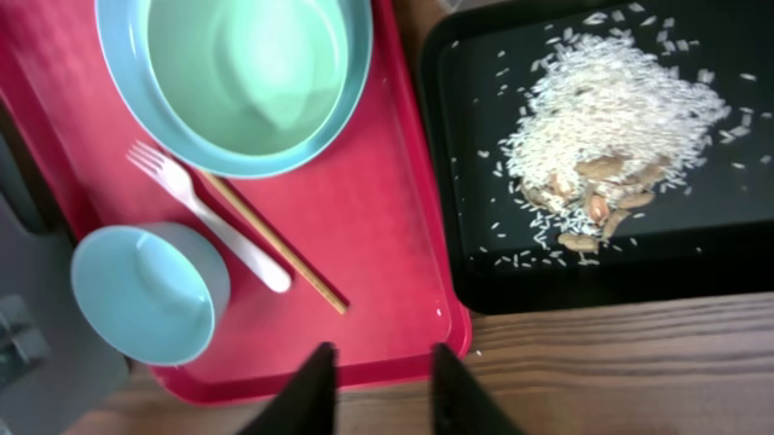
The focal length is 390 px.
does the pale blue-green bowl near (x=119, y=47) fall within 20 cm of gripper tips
No.
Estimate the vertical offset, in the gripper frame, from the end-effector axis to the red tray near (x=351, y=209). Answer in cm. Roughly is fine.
5 down
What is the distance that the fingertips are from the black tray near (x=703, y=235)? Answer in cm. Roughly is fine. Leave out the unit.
27
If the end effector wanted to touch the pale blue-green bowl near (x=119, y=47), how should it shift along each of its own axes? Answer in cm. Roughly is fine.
18 to the left, then 7 up, then 22 forward
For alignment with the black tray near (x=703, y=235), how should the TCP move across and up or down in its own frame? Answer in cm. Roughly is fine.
21 to the right, then 5 down
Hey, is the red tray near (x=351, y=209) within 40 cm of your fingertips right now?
Yes.
